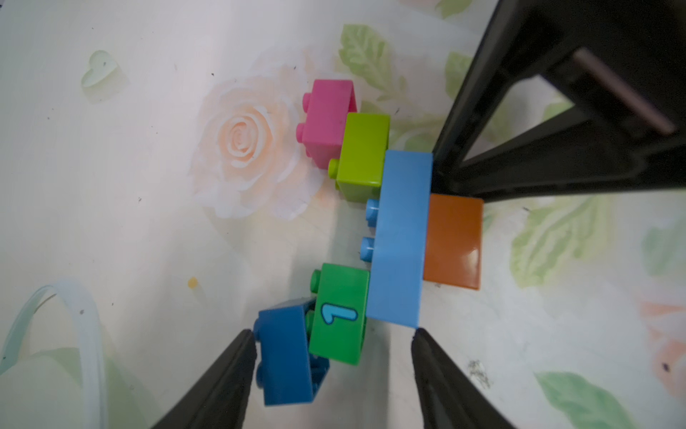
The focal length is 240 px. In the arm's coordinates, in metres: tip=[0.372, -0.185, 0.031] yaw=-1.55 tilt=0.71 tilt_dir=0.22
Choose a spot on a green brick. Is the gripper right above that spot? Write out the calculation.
Green brick: at (339, 312)
Going straight down, the gripper lands at: (336, 343)
Gap right in the image ≈ 0.002 m
Gap up in the image ≈ 0.011 m
Image right, in the arm's axes = (cos(yaw), sin(yaw)) = (cos(-1.55), sin(-1.55)) = (0.021, -1.000)
Image up, in the arm's axes = (-sin(yaw), cos(yaw)) = (1.000, 0.021)
Move = gap right · image right + gap up · image up = 0.002 · (0.021, -1.000) + 0.011 · (1.000, 0.021) = (0.011, -0.002) m
New position = tip + move = (0.372, -0.185) + (0.011, -0.002) = (0.383, -0.187) m
Length of the move = √(0.011² + (-0.002)²) = 0.011 m
Lined up (within 0.02 m)? 0.011 < 0.02, so yes
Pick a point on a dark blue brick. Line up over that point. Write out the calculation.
Dark blue brick: at (286, 360)
Going straight down, the gripper lands at: (336, 343)
Gap right in the image ≈ -0.020 m
Gap up in the image ≈ -0.007 m
Image right, in the arm's axes = (cos(yaw), sin(yaw)) = (cos(-1.55), sin(-1.55)) = (0.021, -1.000)
Image up, in the arm's axes = (-sin(yaw), cos(yaw)) = (1.000, 0.021)
Move = gap right · image right + gap up · image up = -0.020 · (0.021, -1.000) + (-0.007) · (1.000, 0.021) = (-0.007, 0.020) m
New position = tip + move = (0.372, -0.185) + (-0.007, 0.020) = (0.365, -0.165) m
Length of the move = √((-0.007)² + 0.020²) = 0.021 m
Already lined up (within 0.02 m)? 0.021 ≥ 0.02, so no
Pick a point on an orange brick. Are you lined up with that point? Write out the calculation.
Orange brick: at (453, 241)
Going straight down, the gripper lands at: (336, 343)
Gap right in the image ≈ 0.046 m
Gap up in the image ≈ 0.036 m
Image right, in the arm's axes = (cos(yaw), sin(yaw)) = (cos(-1.55), sin(-1.55)) = (0.021, -1.000)
Image up, in the arm's axes = (-sin(yaw), cos(yaw)) = (1.000, 0.021)
Move = gap right · image right + gap up · image up = 0.046 · (0.021, -1.000) + 0.036 · (1.000, 0.021) = (0.037, -0.045) m
New position = tip + move = (0.372, -0.185) + (0.037, -0.045) = (0.409, -0.230) m
Length of the move = √(0.037² + (-0.045)²) = 0.058 m
Lined up (within 0.02 m)? 0.058 ≥ 0.02, so no
